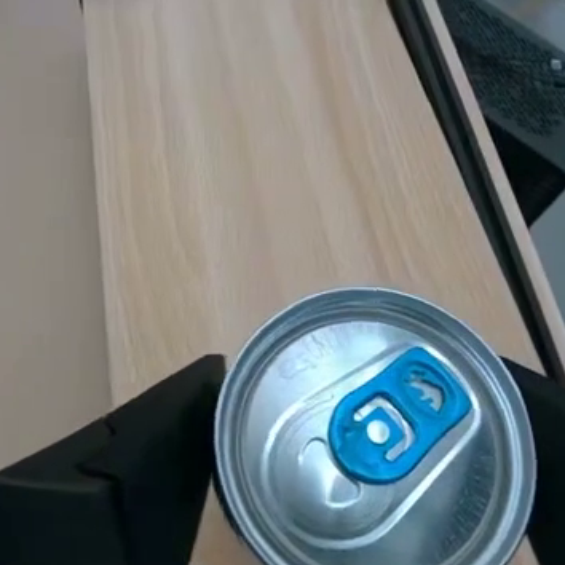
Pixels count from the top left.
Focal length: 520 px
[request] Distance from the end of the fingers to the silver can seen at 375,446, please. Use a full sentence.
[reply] The silver can seen at 375,446 sits 0.025 metres from the gripper's fingertips.
